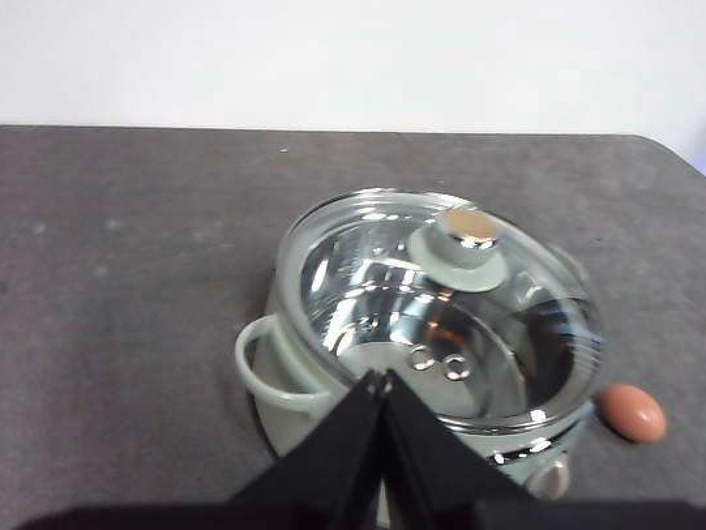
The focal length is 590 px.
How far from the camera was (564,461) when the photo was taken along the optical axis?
369 millimetres

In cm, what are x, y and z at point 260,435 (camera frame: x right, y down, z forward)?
(-7.1, 13.1, 45.7)

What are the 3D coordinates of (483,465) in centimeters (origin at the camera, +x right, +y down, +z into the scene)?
(1.9, 3.0, 8.7)

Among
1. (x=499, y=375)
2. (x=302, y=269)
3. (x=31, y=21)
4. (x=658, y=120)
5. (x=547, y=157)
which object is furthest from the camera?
(x=658, y=120)

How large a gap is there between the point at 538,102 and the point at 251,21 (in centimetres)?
50.8

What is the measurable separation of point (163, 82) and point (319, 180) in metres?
0.224

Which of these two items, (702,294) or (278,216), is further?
(702,294)

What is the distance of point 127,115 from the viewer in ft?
2.490

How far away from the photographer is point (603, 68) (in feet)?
3.260

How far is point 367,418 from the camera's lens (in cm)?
10.6

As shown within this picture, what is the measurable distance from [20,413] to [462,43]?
72.6 cm

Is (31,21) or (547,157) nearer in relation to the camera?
(31,21)

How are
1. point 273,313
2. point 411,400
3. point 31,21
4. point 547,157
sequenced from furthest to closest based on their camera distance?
point 547,157 → point 31,21 → point 273,313 → point 411,400

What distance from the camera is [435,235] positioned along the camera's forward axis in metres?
0.385

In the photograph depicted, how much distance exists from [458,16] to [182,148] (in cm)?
42.2

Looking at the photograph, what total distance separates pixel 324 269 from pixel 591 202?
0.558m

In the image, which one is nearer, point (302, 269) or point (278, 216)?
point (302, 269)

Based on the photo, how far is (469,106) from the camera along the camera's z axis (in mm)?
946

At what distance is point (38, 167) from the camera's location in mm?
658

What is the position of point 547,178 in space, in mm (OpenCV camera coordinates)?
(298, -133, 898)

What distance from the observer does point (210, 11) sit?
71.0 cm

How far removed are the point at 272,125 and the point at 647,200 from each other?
58.5 centimetres

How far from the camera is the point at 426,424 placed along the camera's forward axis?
101 millimetres
